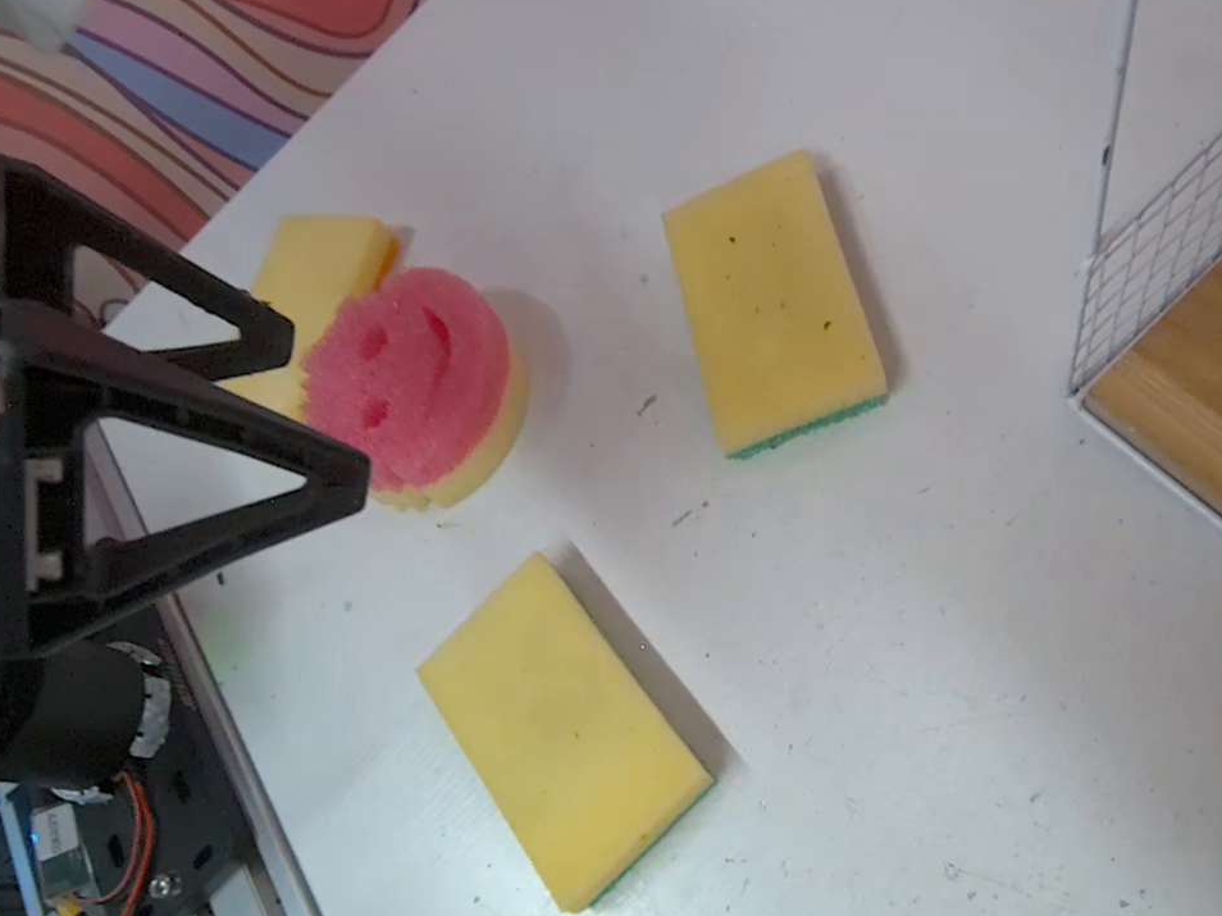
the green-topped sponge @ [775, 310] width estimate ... 7.0 cm
